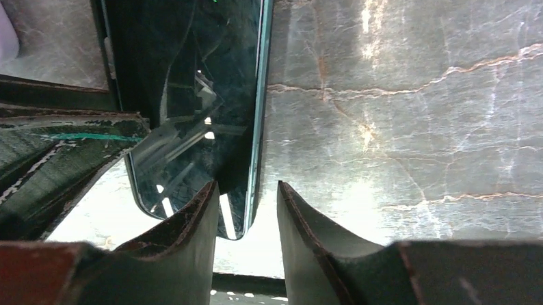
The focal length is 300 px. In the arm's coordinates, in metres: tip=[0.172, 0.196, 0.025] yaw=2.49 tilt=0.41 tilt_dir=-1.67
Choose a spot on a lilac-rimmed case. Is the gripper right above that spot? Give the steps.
Lilac-rimmed case: pixel (4, 31)
Going straight down, the gripper lands at: (249, 184)
Error right in the picture ~ -0.120 m
Error up in the picture ~ 0.072 m
Picture right, in the arm's axes = (cos(yaw), sin(yaw)) = (cos(2.49), sin(2.49)) = (-0.795, 0.606)
Picture up, in the arm's axes = (-sin(yaw), cos(yaw)) = (-0.606, -0.795)
Move = error right * picture right + error up * picture up = -0.120 * (-0.795, 0.606) + 0.072 * (-0.606, -0.795) = (0.052, -0.130) m
Target = tip + move = (0.172, 0.196) + (0.052, -0.130) = (0.224, 0.066) m
Length of the move = sqrt(0.052**2 + (-0.130)**2) = 0.140 m
Lined up (within 0.02 m)? 0.140 >= 0.02, so no
